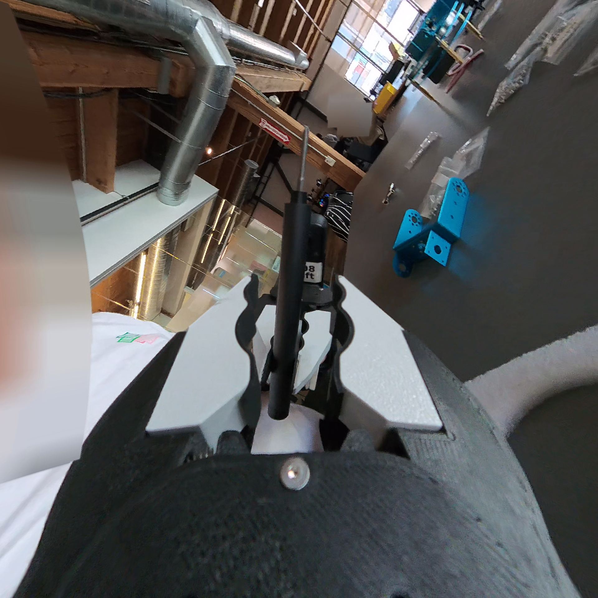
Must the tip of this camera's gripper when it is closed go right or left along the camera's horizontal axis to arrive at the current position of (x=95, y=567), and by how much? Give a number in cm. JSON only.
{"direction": "left", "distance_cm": 3.0}

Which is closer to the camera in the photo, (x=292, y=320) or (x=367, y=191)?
(x=292, y=320)

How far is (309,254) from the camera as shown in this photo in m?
0.28

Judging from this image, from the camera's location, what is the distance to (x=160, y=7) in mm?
1834

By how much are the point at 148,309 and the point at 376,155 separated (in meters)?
4.16

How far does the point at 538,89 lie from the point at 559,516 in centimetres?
31.5

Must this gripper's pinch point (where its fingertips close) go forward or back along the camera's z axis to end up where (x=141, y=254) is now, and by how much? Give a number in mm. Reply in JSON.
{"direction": "forward", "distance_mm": 3484}

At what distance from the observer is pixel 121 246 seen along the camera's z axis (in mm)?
2591

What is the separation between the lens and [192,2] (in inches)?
84.62

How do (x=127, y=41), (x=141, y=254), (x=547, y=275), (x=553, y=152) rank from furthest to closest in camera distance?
(x=141, y=254), (x=127, y=41), (x=553, y=152), (x=547, y=275)

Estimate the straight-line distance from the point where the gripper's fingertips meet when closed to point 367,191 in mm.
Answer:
547

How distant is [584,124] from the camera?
159 mm

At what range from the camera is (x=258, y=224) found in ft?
15.95

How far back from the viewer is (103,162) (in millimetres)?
2663

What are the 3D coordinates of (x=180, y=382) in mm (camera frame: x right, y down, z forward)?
(-35, 24, 74)

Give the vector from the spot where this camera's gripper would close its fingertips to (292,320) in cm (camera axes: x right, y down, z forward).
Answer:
(-0.2, 2.7, 0.1)

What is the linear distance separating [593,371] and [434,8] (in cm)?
56.9

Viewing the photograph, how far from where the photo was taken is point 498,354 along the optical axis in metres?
0.13

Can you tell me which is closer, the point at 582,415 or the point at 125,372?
the point at 582,415

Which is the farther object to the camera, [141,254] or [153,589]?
[141,254]

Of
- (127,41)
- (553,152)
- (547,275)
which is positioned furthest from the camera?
(127,41)

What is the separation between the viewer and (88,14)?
146.5 centimetres

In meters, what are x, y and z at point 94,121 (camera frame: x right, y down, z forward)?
(-1.983, -1.715, 2.430)

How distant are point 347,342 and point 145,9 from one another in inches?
111.13

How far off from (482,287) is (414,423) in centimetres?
14.1

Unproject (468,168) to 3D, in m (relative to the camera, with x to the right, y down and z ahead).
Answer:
(0.171, -0.132, 0.253)

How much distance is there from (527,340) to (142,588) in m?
0.16
